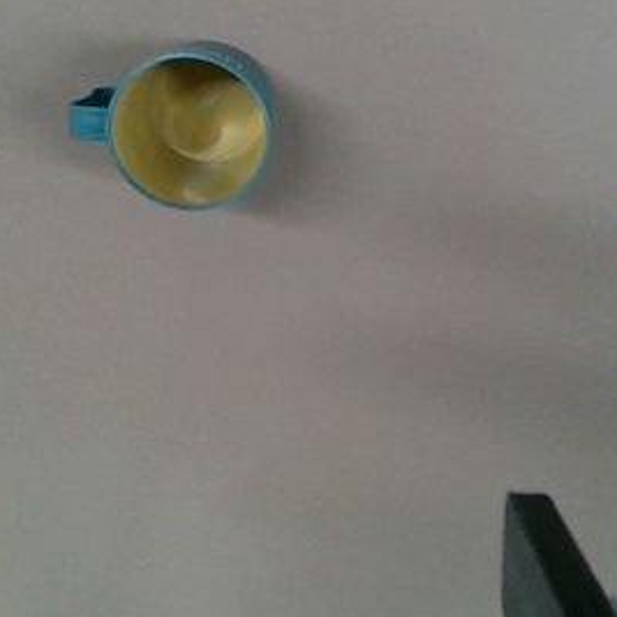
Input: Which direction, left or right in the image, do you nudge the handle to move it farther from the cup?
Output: left
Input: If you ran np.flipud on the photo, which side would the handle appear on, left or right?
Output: left
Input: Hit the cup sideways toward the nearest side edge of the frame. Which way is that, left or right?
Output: left
